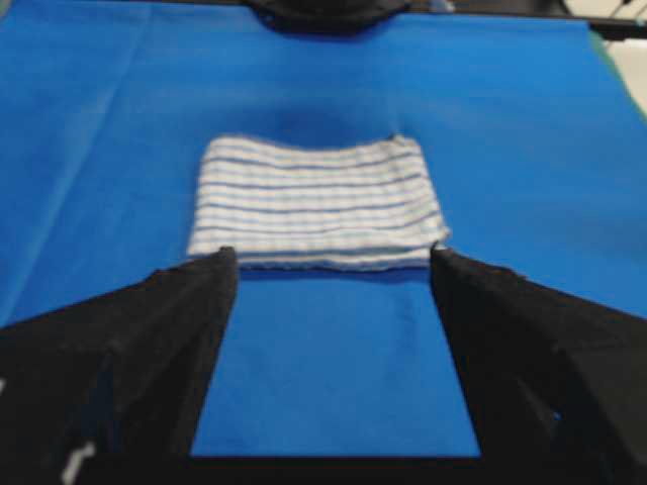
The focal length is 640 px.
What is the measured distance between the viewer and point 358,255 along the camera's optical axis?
0.456m

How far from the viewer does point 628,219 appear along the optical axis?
508mm

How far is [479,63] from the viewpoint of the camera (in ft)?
2.302

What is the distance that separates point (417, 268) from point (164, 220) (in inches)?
7.56

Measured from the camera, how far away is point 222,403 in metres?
0.372

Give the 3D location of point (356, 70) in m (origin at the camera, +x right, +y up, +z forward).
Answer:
(0.047, 0.178, 0.679)

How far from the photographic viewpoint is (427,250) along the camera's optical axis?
453mm

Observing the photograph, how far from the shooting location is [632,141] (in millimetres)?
595

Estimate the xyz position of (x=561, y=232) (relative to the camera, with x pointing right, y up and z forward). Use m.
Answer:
(0.192, 0.004, 0.493)

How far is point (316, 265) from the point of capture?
45.4 centimetres

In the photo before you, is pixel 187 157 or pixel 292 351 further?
pixel 187 157

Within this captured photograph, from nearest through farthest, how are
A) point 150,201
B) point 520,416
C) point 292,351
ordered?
point 520,416
point 292,351
point 150,201

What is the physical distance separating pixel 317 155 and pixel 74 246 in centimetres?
21.1

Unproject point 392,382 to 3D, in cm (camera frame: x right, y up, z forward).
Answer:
(4.8, -8.6, 38.6)

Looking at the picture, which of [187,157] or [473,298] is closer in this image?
[473,298]

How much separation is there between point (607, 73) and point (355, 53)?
275 millimetres

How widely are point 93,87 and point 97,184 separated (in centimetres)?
16.3

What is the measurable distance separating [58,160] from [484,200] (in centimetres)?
35.6

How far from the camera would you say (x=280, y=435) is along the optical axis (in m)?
0.357

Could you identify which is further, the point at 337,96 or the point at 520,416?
the point at 337,96

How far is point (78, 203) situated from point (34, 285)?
0.292 ft

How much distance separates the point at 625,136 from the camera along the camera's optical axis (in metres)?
0.602

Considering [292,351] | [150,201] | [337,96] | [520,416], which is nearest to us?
[520,416]
